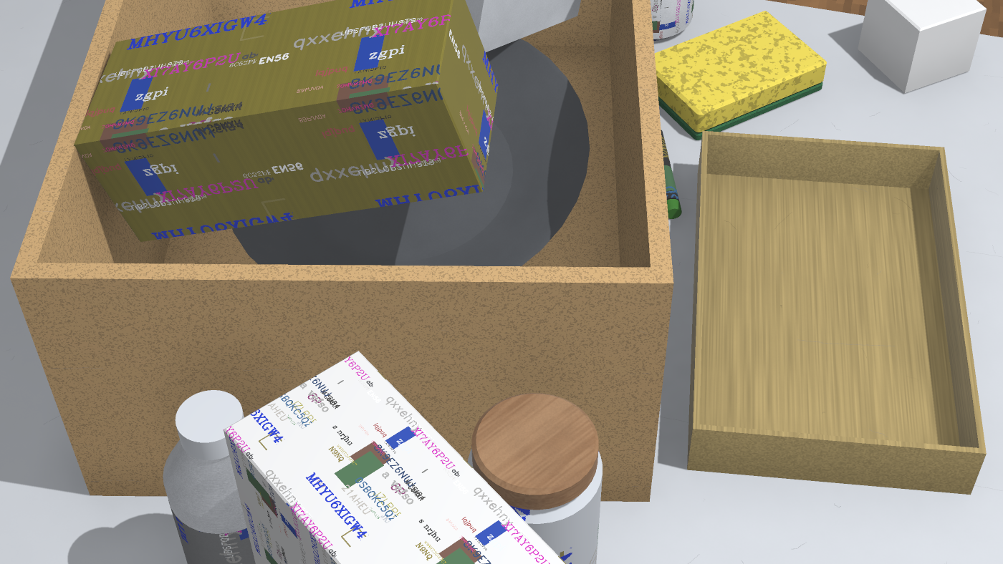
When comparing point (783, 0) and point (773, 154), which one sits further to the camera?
point (783, 0)

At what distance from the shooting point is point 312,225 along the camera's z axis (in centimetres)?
85.2

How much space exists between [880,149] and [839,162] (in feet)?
0.09

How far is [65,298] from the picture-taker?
67.5 cm

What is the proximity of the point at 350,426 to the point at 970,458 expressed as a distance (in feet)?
1.19

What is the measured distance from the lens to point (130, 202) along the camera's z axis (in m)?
0.75

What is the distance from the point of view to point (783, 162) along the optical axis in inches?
37.04

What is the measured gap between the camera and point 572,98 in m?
0.86

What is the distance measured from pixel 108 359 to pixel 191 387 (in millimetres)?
42

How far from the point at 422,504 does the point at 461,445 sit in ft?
0.70

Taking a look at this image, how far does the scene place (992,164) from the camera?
963 millimetres

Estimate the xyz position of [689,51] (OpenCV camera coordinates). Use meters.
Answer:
(0.129, -0.159, 1.008)

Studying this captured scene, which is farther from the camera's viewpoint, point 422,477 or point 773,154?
point 773,154

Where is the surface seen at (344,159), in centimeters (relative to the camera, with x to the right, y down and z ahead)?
(-7.7, -6.0, 71.6)

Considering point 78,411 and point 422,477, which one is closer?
point 422,477

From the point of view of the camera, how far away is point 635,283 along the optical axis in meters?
0.66

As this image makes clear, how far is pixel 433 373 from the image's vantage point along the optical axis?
27.90 inches
